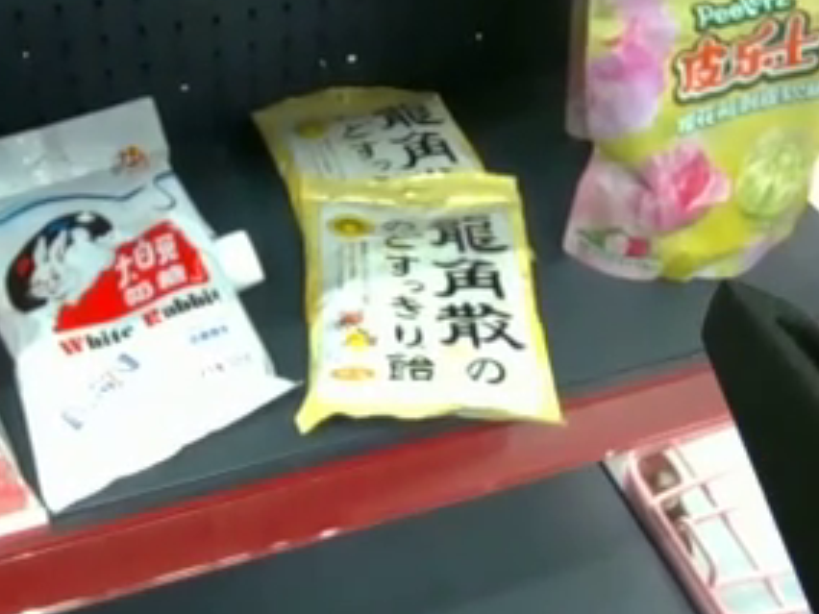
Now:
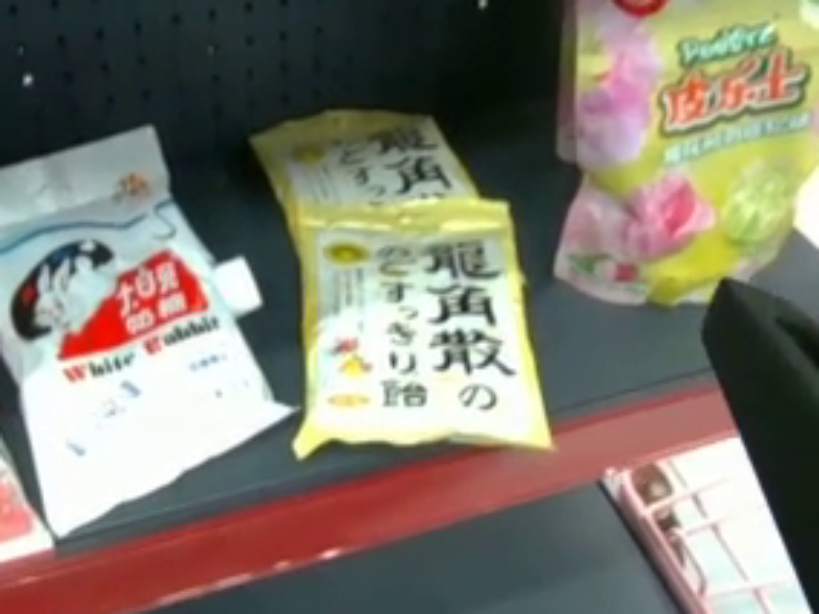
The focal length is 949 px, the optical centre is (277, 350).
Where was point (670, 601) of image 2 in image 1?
[678, 590]
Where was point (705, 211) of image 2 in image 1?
[719, 183]
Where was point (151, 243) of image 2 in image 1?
[150, 215]
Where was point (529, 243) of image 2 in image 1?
[537, 218]
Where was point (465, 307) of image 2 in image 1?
[473, 280]
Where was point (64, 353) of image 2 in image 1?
[61, 325]
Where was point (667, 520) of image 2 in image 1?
[675, 509]
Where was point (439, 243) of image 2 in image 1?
[445, 217]
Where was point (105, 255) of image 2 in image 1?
[103, 226]
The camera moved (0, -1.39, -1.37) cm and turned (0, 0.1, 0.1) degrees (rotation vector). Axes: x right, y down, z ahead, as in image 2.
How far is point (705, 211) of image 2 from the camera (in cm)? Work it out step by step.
Match in image 1: (719, 183)
Lens distortion: small
Corrected for the turn = (719, 183) rotated by (0, -0.1, -0.1) degrees = (717, 182)
Shift in y = 182 - 211 = -29 px
Pixels from centre = 182 - 350 = -168 px
Depth = (focal length × move down - pixels from centre × move ahead) / shift = (949 × (-1.39) - (-168) × (-1.37)) / (-29) = (-1319.11 - 230.16) / (-29) = -1549.27 / (-29) = 53.4 cm
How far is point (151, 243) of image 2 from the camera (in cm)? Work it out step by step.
Match in image 1: (150, 215)
Lens distortion: small
Corrected for the turn = (150, 215) rotated by (0, -0.1, -0.1) degrees = (148, 215)
Shift in y = 215 - 243 = -28 px
Pixels from centre = 215 - 350 = -135 px
Depth = (focal length × move down - pixels from centre × move ahead) / shift = (949 × (-1.39) - (-135) × (-1.37)) / (-28) = (-1319.11 - 184.95) / (-28) = -1504.06 / (-28) = 53.7 cm
